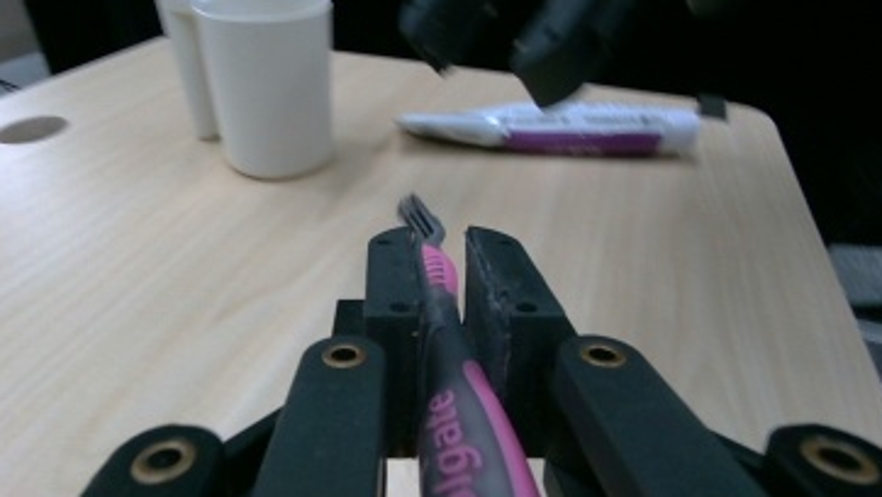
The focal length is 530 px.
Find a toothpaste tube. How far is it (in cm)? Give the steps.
Location: (578, 127)
Opposite edges: (403, 129), (698, 129)
Apparent size = 698 - 403 = 295 px
Physical size: about 19.0 cm
Depth = focal length * physical size / apparent size = 530 * 19.0 / 295 = 34.1 cm
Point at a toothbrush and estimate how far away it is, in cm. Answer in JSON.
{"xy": [478, 486], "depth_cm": 5.3}
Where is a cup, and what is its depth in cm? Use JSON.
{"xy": [247, 32], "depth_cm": 26.7}
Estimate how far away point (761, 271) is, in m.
0.256
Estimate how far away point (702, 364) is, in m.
0.210
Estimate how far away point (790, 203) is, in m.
0.304
